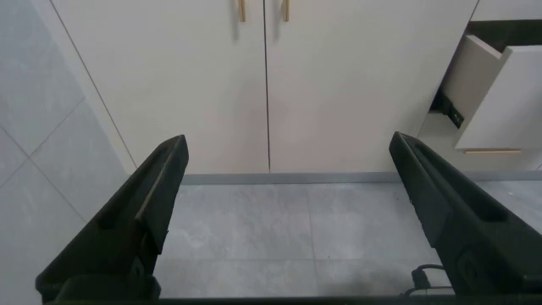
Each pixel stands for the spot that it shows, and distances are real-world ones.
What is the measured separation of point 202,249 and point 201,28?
0.605 m

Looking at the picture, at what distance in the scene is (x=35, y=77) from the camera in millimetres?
518

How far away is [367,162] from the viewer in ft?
2.795

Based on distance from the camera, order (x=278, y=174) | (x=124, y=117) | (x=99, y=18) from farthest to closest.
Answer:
(x=278, y=174)
(x=124, y=117)
(x=99, y=18)

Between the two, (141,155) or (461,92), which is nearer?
(461,92)

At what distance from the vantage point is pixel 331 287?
0.750 m

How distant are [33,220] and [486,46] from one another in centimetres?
94.7

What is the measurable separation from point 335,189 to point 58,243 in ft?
2.561

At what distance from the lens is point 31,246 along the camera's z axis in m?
0.498

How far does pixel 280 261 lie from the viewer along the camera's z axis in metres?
0.803

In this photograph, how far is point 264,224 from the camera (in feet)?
2.904

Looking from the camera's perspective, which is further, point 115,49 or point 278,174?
point 278,174

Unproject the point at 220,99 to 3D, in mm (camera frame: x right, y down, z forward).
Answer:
(-120, -135, 682)

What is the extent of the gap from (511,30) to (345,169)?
50.7 centimetres

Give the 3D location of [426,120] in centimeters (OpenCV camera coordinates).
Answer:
(42.1, -9.0, 74.0)

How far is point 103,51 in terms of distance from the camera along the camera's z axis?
0.587m

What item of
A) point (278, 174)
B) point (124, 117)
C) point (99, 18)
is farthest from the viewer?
point (278, 174)

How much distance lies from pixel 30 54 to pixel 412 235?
40.77 inches

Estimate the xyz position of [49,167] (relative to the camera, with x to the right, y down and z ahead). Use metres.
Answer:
(-0.436, 0.026, 0.545)

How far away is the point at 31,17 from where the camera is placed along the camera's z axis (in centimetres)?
51.5

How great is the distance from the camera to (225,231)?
0.870 m

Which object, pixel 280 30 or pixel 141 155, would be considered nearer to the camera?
pixel 280 30

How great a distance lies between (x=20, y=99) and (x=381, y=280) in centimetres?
91.5
